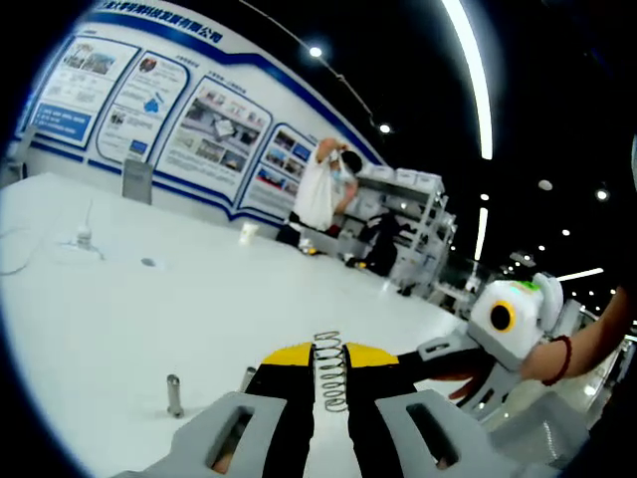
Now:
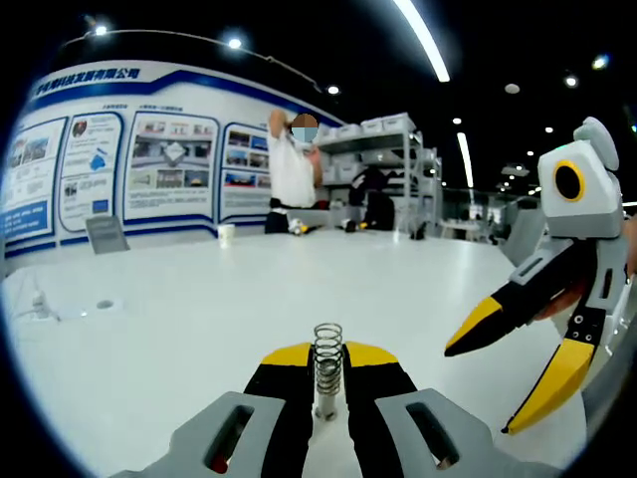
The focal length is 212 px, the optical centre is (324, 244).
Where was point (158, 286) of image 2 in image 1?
[193, 260]
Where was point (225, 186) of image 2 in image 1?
[255, 179]
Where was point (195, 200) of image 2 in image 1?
[224, 180]
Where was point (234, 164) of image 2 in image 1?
[271, 162]
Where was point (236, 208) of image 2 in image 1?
[257, 202]
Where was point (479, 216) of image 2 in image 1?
[473, 290]
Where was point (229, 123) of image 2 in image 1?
[281, 123]
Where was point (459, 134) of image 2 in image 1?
[482, 209]
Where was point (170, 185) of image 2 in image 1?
[208, 157]
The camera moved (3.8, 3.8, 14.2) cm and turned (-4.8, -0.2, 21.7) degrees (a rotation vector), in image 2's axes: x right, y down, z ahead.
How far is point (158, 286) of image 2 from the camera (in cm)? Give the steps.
Same point in image 1: (193, 260)
Lens distortion: too large to triangulate
Estimated depth ≈ 32.5 cm
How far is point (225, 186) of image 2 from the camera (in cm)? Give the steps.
Same point in image 1: (255, 179)
Lens distortion: too large to triangulate
Estimated depth ≈ 199.9 cm
